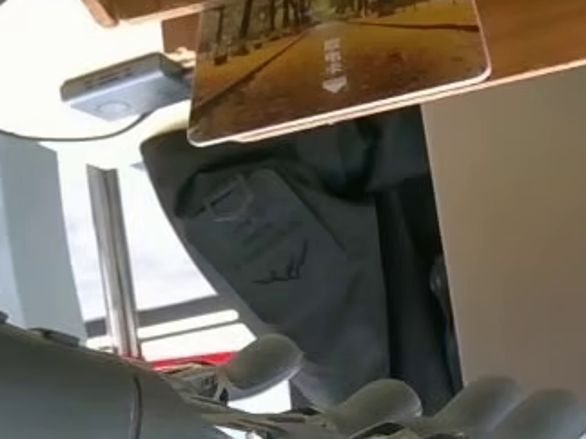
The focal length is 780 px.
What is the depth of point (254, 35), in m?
0.15
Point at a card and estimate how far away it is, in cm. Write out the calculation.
Location: (323, 51)
Edges: (194, 80), (475, 13)
Apparent size = √((475 - 194)² + (80 - 13)²) = 289 px
Real size ≈ 5.3 cm
Depth = focal length × real size / apparent size = 780 × 5.3 / 289 = 14.3 cm
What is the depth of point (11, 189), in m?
1.37
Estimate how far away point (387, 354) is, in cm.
56.2
